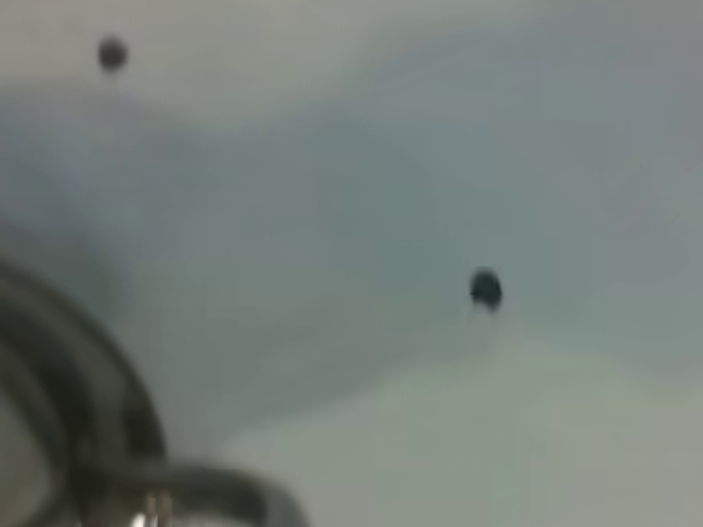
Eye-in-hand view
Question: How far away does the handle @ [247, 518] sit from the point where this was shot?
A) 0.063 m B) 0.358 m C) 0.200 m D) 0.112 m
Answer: C) 0.200 m

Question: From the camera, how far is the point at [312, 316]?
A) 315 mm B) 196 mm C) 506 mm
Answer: B) 196 mm

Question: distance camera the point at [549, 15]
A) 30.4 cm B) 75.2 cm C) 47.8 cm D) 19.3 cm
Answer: D) 19.3 cm

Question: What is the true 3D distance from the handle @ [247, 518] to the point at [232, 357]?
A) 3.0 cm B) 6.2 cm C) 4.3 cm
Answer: A) 3.0 cm

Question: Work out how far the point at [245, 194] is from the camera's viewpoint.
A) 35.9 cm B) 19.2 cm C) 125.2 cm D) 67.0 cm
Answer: B) 19.2 cm

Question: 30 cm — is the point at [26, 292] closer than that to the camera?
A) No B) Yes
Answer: B) Yes

